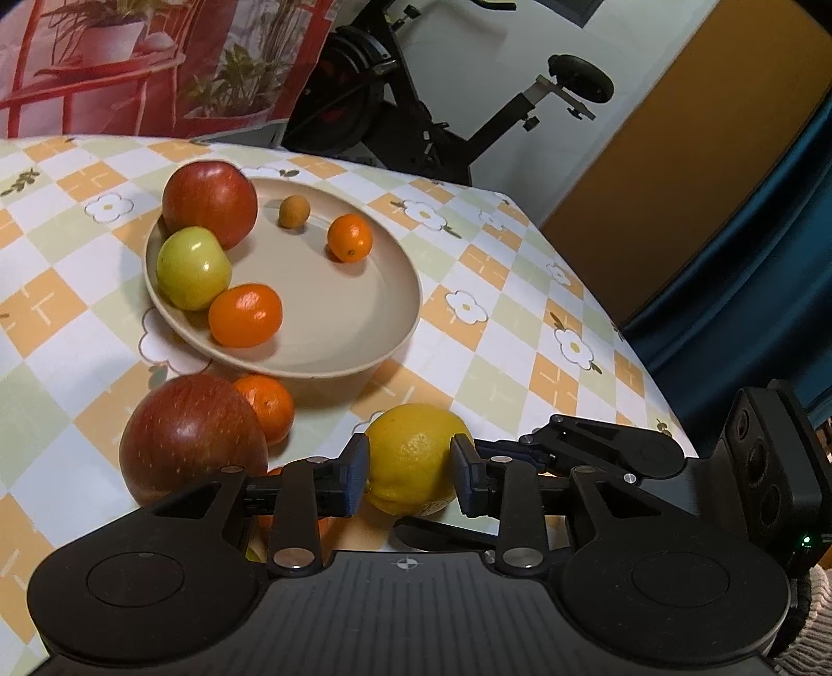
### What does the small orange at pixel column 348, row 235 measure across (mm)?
35

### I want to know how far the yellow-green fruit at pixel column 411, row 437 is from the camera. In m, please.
0.166

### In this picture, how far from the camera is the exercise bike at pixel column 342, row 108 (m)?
1.124

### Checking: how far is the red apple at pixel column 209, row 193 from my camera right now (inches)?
8.0

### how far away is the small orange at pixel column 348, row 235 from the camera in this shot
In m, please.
0.285

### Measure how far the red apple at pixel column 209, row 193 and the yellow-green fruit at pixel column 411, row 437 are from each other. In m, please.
0.186

